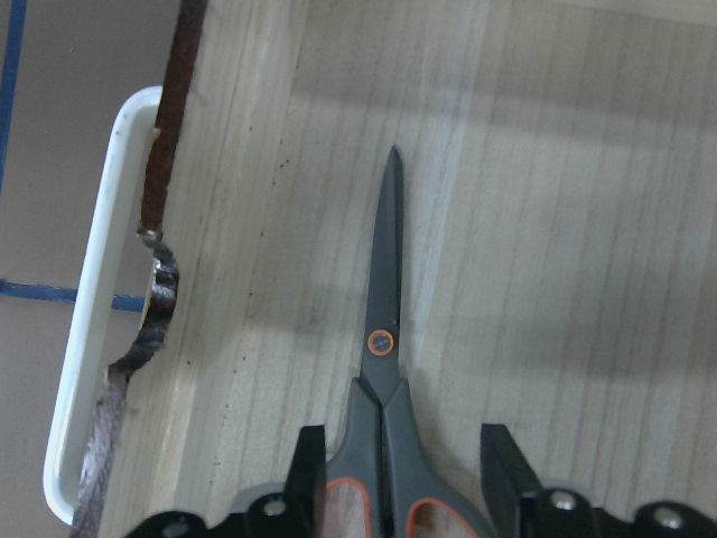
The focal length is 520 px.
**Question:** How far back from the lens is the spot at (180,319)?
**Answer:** 17.9 centimeters from the camera.

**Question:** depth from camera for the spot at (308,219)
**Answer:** Depth: 22.3 centimeters.

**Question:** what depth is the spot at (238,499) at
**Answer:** 21.9 centimeters or so.

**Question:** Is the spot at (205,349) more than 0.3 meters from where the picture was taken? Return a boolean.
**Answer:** False

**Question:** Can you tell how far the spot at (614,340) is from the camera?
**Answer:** That's 20.9 centimeters.

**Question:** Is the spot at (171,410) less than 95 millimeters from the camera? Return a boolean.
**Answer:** False

